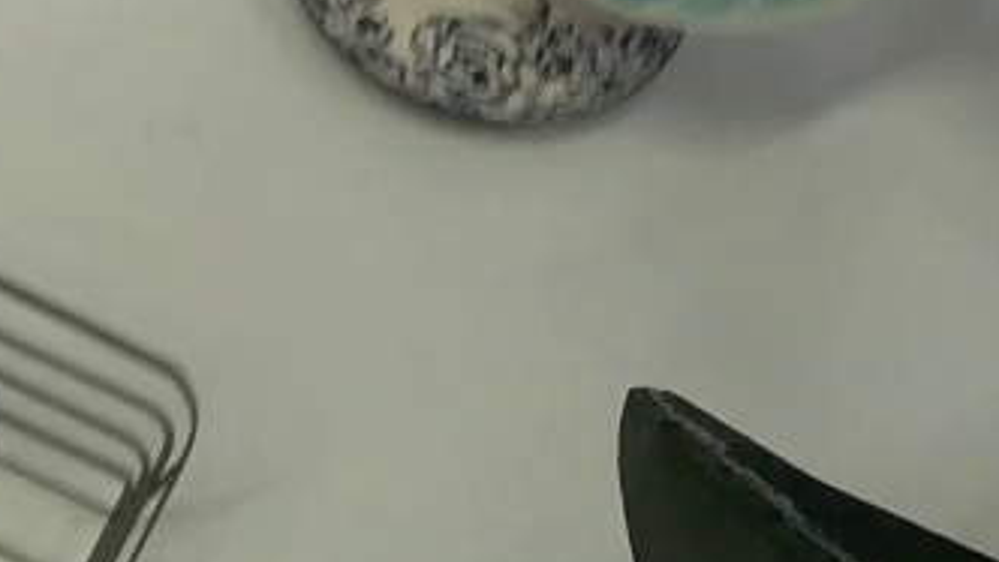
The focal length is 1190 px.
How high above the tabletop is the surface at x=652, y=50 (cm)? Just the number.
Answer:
1.6
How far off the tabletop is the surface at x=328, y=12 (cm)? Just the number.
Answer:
1.5
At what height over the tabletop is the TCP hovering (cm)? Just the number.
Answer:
33.9
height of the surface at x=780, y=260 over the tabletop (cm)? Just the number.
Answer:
0.0
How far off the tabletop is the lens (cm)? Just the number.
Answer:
48.2
